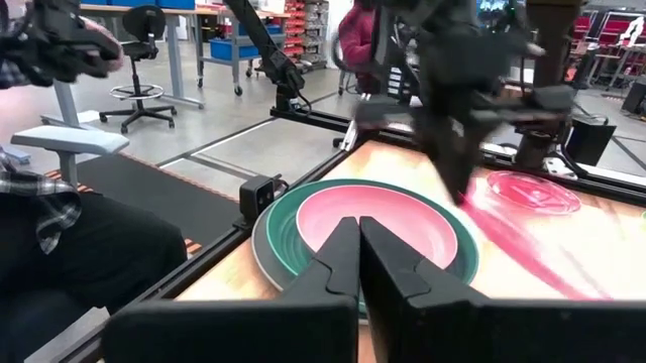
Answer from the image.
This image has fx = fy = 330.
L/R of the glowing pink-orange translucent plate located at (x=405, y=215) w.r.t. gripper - right
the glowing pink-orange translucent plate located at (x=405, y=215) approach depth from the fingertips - 31.5 centimeters
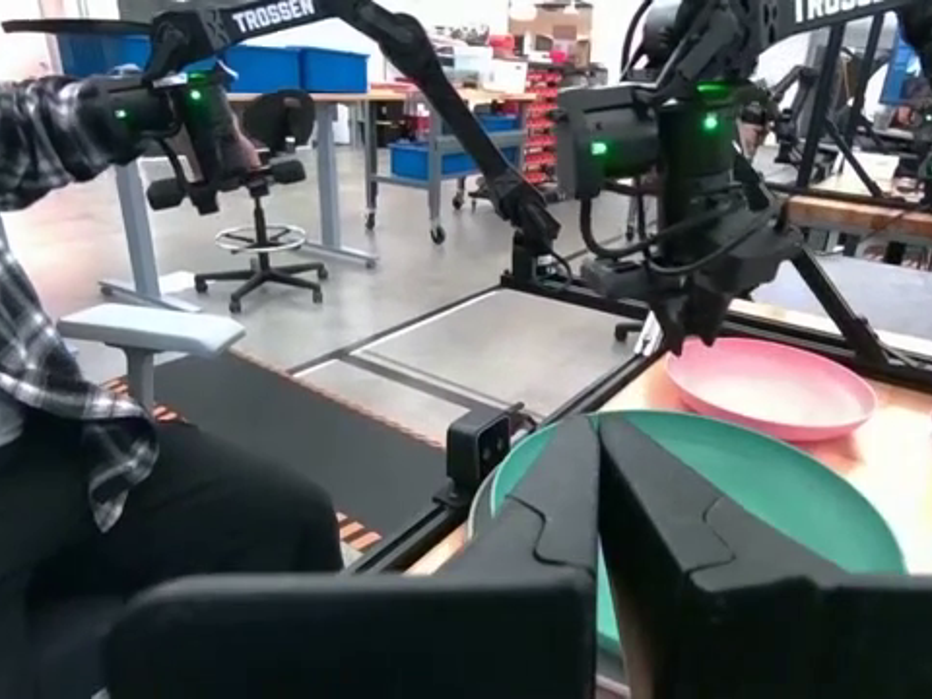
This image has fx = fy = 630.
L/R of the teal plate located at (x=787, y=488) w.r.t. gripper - right
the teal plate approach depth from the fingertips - 29.8 centimeters
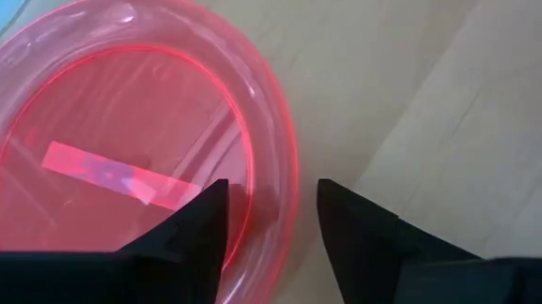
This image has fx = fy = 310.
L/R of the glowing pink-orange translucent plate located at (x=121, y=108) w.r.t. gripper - left
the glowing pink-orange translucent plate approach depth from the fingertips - 3.7 centimeters
